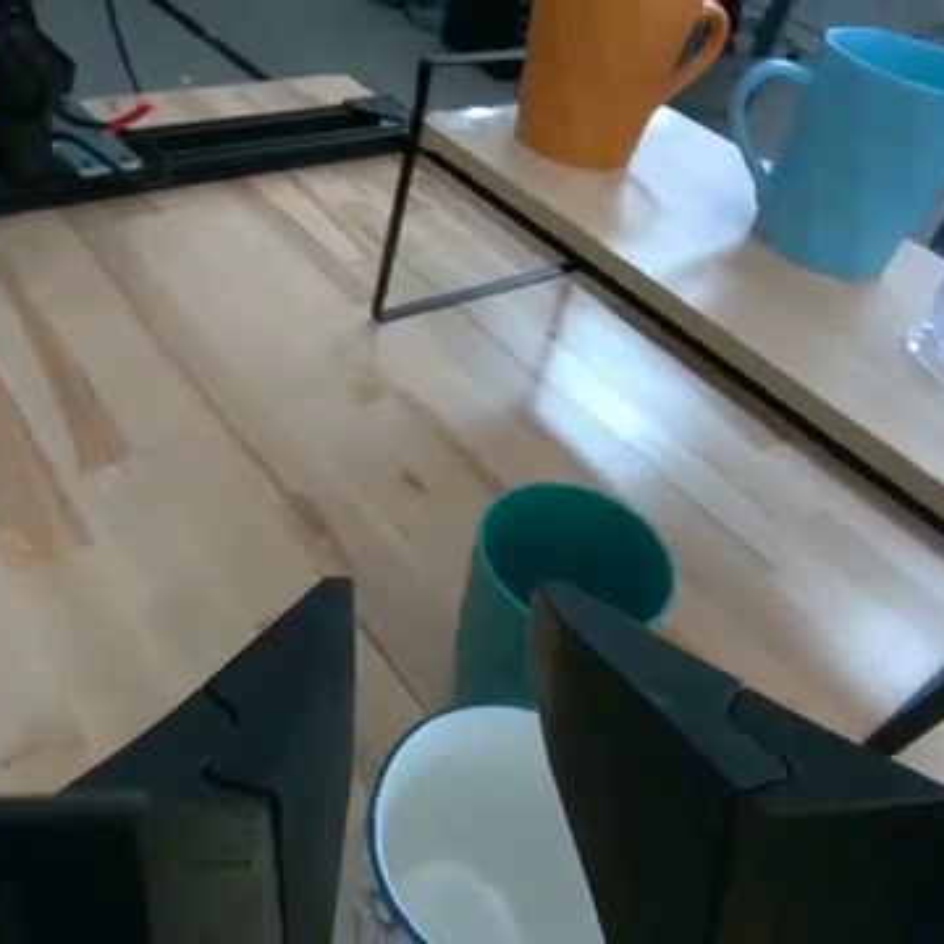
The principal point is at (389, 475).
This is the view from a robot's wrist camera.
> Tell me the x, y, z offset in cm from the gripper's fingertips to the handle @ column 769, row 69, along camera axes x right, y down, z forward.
(17.5, -20.9, 29.8)
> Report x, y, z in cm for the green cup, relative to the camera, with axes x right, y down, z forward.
(7.5, 3.0, 36.7)
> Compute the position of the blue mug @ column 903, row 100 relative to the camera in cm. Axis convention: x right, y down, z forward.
(23.0, -16.2, 37.5)
